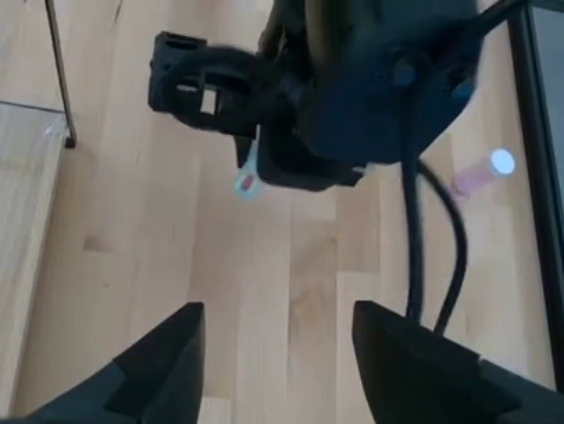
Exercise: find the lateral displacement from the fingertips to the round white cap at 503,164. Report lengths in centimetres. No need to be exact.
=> right: 25 cm
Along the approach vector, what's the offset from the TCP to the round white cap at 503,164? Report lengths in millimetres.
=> 344 mm
